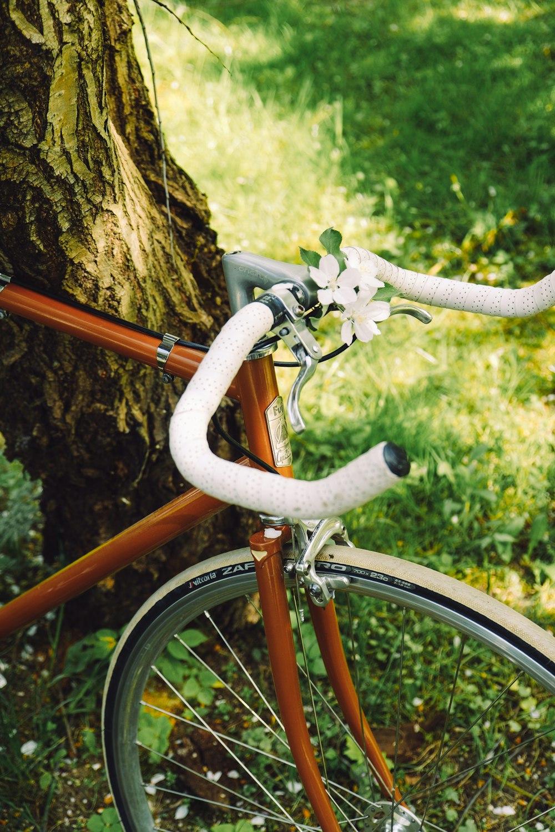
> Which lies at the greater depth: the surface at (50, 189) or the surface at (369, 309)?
surface at (50, 189)
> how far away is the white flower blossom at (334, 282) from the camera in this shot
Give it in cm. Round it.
80
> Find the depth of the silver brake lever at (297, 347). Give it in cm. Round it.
79
